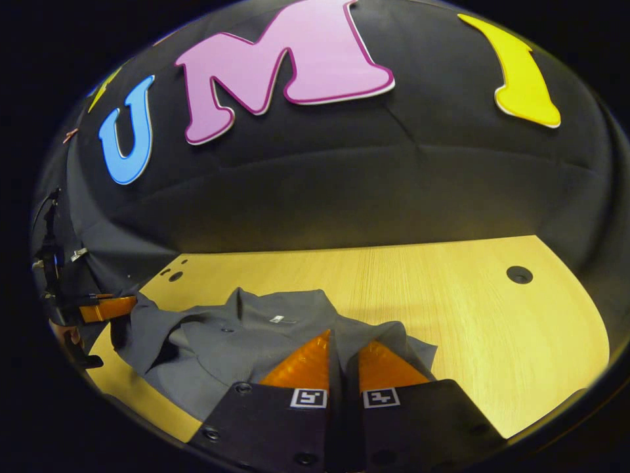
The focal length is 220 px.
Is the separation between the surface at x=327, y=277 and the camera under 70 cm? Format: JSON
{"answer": true}
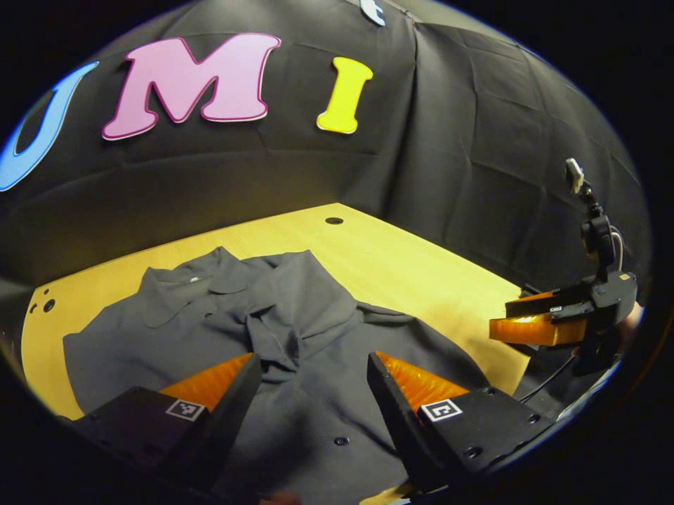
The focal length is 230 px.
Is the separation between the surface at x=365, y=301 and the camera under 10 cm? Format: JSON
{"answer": false}
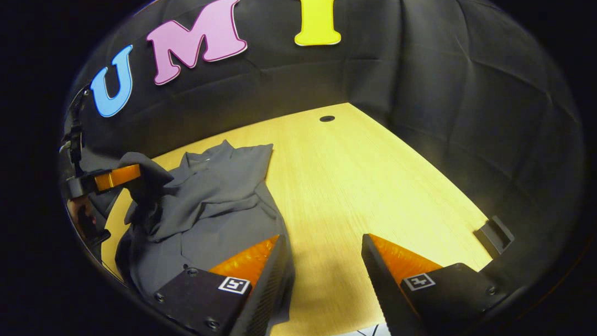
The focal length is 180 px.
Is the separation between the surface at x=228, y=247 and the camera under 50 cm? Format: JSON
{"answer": true}
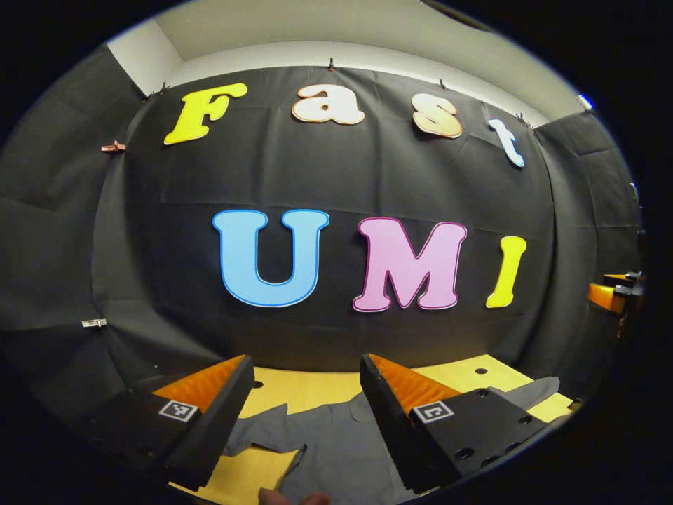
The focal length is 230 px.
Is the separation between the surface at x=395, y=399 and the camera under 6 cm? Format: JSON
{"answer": false}
